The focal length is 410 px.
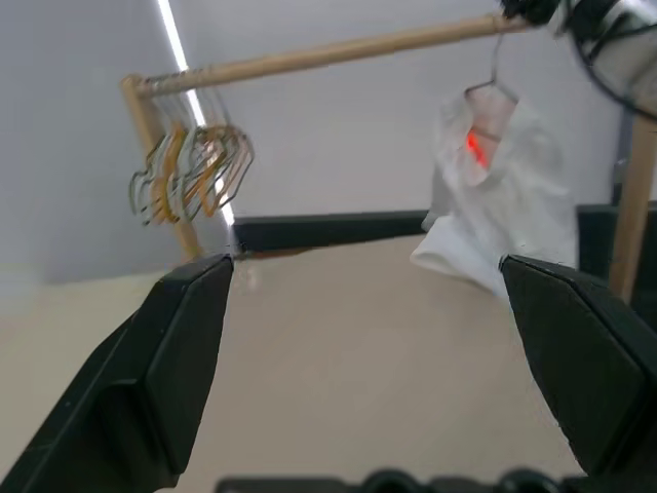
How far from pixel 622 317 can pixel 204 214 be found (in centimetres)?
60.8

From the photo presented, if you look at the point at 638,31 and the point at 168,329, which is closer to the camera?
the point at 168,329

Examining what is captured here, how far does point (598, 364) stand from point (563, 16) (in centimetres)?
39.5

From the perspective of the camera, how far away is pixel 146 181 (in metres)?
0.606

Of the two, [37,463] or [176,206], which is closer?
[37,463]

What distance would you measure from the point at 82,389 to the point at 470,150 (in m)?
0.570

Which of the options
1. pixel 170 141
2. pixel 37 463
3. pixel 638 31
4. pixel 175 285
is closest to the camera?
pixel 37 463

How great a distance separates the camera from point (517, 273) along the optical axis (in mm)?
99

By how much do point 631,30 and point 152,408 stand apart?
0.429m

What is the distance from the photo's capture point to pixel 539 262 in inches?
3.74

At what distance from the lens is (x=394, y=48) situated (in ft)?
2.021

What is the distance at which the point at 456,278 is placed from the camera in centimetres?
56.7

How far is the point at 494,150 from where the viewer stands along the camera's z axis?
1.756ft

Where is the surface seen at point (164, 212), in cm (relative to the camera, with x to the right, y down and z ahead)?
(-24.1, -5.4, 60.4)

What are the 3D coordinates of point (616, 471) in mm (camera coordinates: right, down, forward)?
(47, 36, 64)

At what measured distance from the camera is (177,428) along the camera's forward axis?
0.227 feet

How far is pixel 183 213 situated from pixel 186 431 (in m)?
0.567

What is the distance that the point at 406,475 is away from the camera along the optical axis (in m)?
0.054

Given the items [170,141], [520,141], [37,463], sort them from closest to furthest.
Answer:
[37,463], [520,141], [170,141]

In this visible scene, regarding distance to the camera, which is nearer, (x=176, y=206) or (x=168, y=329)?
(x=168, y=329)

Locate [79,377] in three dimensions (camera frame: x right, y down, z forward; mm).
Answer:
(-38, 20, 62)

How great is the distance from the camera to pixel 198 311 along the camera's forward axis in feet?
0.258

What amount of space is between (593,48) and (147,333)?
1.394ft
